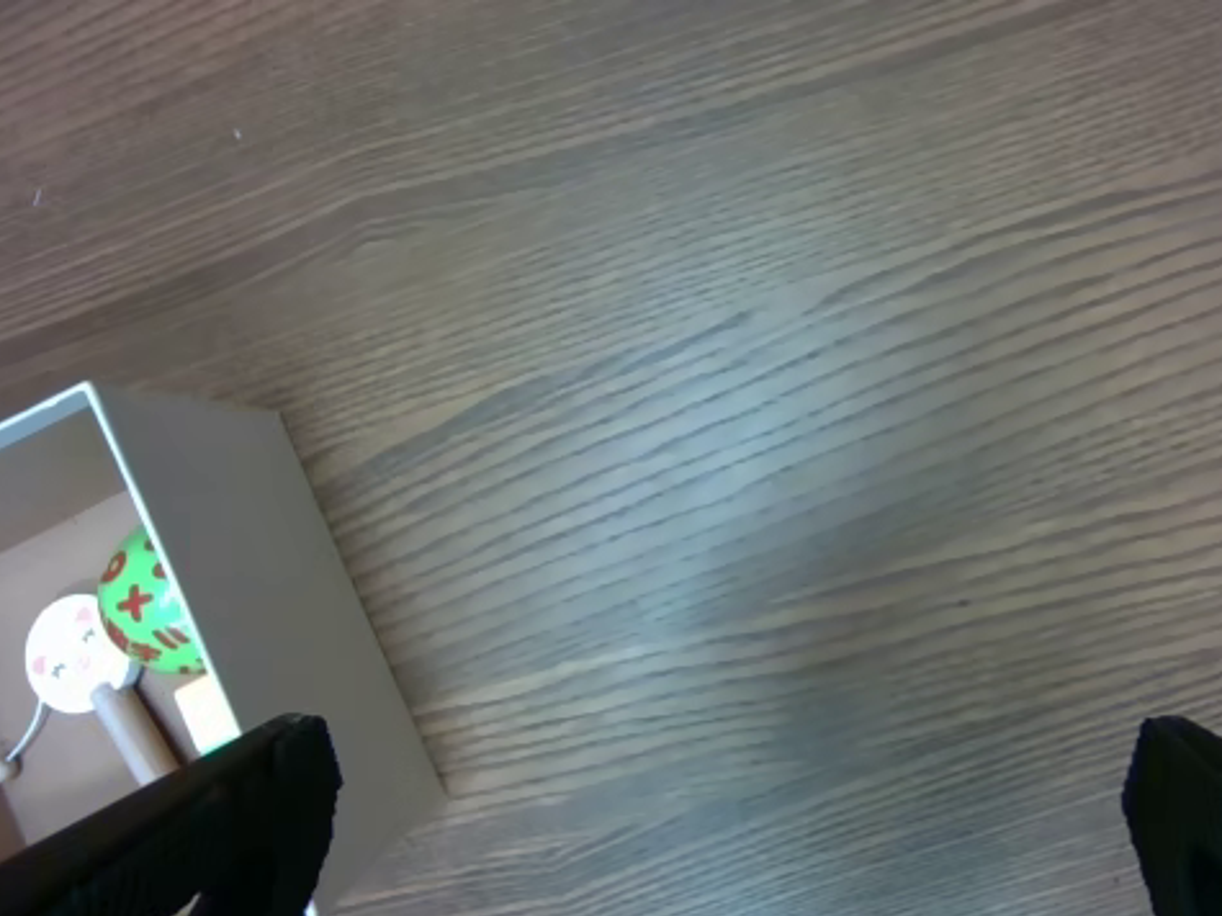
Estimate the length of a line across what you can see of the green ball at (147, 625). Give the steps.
Physical span ≈ 4.7 cm
Edge pixels: (113, 554), (169, 670)
Apparent span = √((169 − 113)² + (670 − 554)²) = 129 px
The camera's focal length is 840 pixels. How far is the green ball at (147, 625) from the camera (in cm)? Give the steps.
Distance = focal length × physical span / apparent span = 840 × 4.7 / 129 = 30.6 cm
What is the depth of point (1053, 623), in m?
0.34
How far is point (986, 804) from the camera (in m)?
0.34
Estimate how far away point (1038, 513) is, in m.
0.34
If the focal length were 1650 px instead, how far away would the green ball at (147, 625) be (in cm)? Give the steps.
Distance = focal length × physical span / apparent span = 1650 × 4.7 / 129 = 60.1 cm
